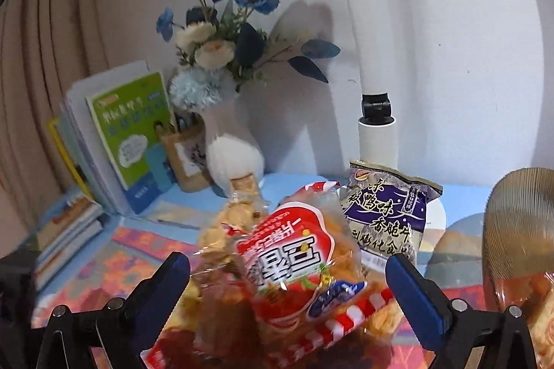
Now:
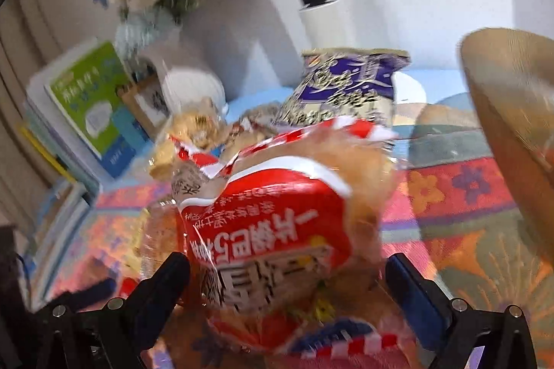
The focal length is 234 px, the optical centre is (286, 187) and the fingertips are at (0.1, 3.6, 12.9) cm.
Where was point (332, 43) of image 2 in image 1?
[380, 159]
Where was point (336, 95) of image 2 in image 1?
[379, 221]
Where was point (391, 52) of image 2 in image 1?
[429, 184]
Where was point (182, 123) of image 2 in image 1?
[237, 213]
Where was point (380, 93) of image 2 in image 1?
[414, 226]
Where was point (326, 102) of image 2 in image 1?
[369, 225]
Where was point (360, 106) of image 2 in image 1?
[396, 236]
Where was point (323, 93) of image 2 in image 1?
[368, 215]
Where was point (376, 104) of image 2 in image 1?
[409, 236]
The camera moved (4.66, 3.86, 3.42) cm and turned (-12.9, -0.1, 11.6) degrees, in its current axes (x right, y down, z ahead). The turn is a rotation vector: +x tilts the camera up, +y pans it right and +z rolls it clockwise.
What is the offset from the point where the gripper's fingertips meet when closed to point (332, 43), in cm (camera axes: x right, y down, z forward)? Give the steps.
Match in image 1: (380, 159)
Lens distortion: large, but it mostly cancels out here
With the camera's turn undone = (380, 159) rotated by (12.9, 0.1, -11.6) degrees = (373, 83)
Shift in x = 373 - 332 = 41 px
Pixels from centre = 373 - 286 = 87 px
Depth = (focal length * move right - pixels from centre * move ahead) / shift = (234 * 4.66 - 87 * 3.42) / 41 = (1090.44 - 297.54) / 41 = 792.9 / 41 = 19.3 cm
Right of the camera: about 4.5 cm
Down from the camera: about -13.9 cm
From the fingertips = (right, down, depth) - fingertips = (4.5, -13.9, 19.3) - (0.1, 3.6, 12.9) = (4.4, -17.5, 6.4) cm
Is that point where the fingertips would close? no
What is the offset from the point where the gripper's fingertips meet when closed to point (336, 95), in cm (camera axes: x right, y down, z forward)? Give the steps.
Match in image 1: (379, 221)
Lens distortion: too large to triangulate
Estimated depth: about 16.8 cm
Right of the camera: about 3.9 cm
Down from the camera: about -7.0 cm
From the fingertips = (right, down, depth) - fingertips = (3.9, -7.0, 16.8) - (0.1, 3.6, 12.9) = (3.8, -10.6, 3.9) cm
Is that point where the fingertips would close? no
